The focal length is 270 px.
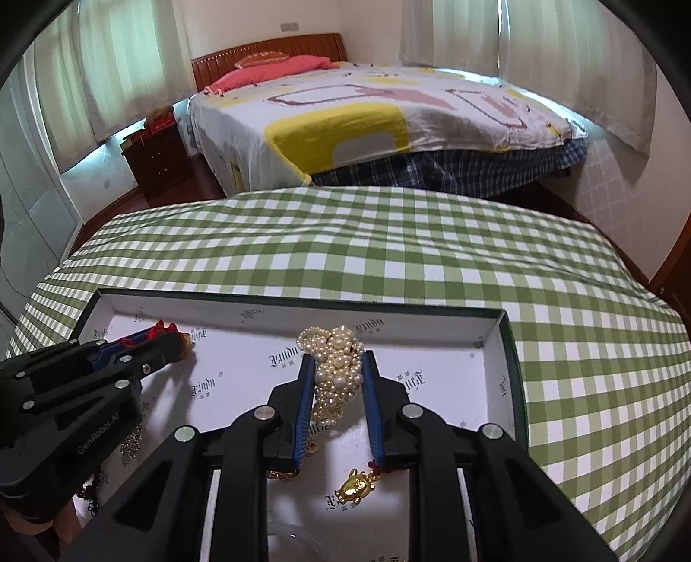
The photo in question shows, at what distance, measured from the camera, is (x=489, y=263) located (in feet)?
0.61

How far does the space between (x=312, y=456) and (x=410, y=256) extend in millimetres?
152

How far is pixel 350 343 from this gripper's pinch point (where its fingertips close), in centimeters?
1.5

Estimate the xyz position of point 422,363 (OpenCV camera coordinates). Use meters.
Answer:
(0.051, 0.039, 0.147)

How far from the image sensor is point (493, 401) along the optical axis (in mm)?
120

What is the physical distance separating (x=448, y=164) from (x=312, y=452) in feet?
1.65

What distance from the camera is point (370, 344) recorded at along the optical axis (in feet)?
0.52

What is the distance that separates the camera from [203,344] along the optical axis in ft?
0.56

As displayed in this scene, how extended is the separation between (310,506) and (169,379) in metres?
0.13

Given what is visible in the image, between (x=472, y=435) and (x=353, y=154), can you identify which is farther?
(x=353, y=154)

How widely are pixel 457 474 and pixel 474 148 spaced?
0.58 m

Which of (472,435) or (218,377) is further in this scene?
(218,377)

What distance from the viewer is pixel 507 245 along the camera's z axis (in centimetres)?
23.2

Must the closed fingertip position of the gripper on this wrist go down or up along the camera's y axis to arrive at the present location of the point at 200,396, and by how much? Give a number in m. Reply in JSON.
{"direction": "down", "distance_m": 0.027}

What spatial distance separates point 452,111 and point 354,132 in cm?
24.8

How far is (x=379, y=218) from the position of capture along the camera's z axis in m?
0.27

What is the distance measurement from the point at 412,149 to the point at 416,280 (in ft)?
0.97

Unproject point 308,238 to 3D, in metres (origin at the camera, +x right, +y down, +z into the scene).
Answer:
(-0.023, -0.048, 0.213)

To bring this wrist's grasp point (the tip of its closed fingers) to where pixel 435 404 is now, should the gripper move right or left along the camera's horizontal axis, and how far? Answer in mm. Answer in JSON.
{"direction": "right", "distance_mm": 54}

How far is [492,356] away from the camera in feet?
0.43

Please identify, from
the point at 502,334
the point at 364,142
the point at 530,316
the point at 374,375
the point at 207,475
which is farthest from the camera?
the point at 364,142

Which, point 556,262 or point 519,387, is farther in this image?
point 556,262

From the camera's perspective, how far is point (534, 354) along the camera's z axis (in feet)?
0.46

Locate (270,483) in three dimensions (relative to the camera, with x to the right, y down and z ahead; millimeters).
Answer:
(-35, 99, 113)

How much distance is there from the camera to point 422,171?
0.39m

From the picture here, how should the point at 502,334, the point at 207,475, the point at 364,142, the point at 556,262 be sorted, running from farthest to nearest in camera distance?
the point at 364,142
the point at 556,262
the point at 502,334
the point at 207,475

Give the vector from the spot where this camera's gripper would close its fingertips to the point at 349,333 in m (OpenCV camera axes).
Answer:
(0.006, -0.017, 0.008)
